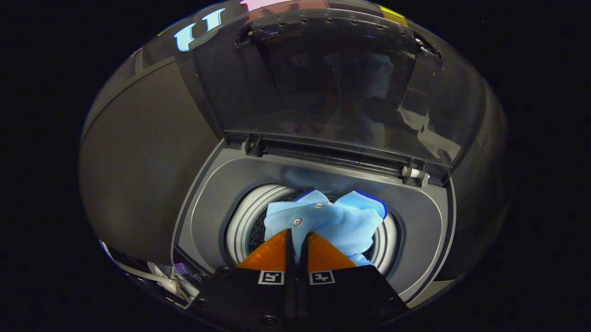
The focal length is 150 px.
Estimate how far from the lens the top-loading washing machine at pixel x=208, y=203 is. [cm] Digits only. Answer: 18.9
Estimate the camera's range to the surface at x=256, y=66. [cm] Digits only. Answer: 11.7
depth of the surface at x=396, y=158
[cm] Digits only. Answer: 16.1
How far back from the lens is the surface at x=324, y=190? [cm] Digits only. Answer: 21.6
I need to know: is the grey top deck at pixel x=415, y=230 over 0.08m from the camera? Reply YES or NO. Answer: YES.
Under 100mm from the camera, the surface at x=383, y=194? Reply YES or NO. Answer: NO.
